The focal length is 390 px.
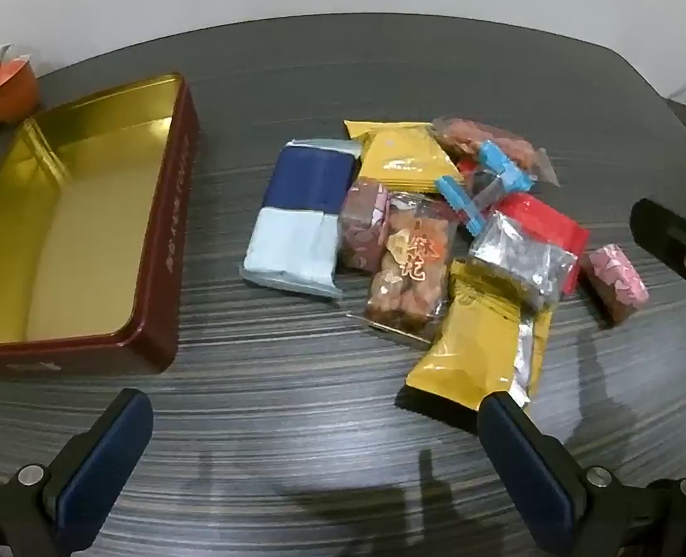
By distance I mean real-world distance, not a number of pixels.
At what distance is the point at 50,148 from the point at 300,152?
0.259 metres

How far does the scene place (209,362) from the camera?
0.678 ft

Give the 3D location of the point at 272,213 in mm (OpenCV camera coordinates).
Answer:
(-44, -41, 237)

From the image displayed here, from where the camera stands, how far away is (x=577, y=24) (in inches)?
17.41

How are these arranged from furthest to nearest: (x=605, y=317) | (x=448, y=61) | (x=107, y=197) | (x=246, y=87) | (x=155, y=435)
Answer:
(x=448, y=61), (x=246, y=87), (x=107, y=197), (x=605, y=317), (x=155, y=435)

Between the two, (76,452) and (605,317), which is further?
(605,317)

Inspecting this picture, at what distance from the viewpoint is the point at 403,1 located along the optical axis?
1.393ft

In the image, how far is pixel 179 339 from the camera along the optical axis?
0.696ft

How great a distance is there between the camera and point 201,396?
0.645 feet

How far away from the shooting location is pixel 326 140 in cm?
26.8

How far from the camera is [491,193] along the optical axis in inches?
9.23

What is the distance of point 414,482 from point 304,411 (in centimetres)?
7.1

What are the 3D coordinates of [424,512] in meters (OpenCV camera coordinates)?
(0.045, 0.121, 0.172)

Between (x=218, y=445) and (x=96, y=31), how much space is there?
0.541m

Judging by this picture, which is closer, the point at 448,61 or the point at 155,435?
the point at 155,435

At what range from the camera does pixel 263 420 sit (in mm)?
193

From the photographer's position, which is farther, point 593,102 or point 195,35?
point 195,35

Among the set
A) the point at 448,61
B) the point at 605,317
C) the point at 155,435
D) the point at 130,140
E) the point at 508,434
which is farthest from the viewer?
the point at 448,61

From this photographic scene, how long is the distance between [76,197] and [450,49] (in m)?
0.425

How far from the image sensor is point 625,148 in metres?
0.322

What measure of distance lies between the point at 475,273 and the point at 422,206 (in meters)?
0.056

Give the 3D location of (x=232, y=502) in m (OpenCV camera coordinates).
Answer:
(-0.055, 0.117, 0.170)

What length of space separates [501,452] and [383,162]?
8.04 inches
